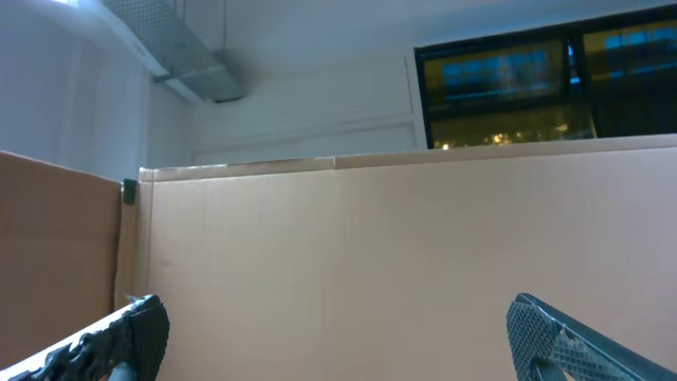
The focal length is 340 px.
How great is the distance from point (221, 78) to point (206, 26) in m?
0.404

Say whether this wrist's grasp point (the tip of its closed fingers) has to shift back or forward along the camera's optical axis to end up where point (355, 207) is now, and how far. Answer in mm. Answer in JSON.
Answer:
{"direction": "forward", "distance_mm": 755}

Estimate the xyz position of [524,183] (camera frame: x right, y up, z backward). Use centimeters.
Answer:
(44.5, 1.9, -82.0)

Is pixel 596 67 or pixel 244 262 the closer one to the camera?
pixel 244 262

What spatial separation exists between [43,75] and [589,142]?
303.9 cm

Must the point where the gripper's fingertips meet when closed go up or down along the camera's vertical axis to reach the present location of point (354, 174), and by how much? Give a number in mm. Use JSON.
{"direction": "up", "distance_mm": 78}

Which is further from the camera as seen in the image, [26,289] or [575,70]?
[575,70]

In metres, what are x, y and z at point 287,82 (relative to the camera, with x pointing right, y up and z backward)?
(-0.461, 0.967, -3.026)

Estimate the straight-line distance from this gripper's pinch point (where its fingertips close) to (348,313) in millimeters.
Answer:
745

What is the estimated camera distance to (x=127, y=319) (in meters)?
0.080

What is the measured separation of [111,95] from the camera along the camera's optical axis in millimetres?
2618

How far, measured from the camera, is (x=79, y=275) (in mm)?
700

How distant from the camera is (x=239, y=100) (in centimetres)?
309.5

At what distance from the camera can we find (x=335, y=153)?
2813 mm

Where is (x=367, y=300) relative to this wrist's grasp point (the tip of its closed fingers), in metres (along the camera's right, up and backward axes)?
(0.067, -0.219, -0.703)

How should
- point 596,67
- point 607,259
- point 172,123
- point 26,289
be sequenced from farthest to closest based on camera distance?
point 172,123 > point 596,67 > point 607,259 > point 26,289

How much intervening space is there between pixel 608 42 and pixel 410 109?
59.42 inches

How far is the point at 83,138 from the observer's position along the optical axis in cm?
252.1

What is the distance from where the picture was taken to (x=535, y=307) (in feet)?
0.270

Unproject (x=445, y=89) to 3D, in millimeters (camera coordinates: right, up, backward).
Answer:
(852, 816, -2734)

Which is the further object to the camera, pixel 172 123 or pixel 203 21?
pixel 172 123

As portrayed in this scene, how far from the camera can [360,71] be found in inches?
114.28

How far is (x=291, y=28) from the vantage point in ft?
8.765

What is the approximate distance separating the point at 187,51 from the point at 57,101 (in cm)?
95.1

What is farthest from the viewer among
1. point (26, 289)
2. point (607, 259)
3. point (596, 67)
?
point (596, 67)

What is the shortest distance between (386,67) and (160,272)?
2.504m

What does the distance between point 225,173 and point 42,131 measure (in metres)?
2.154
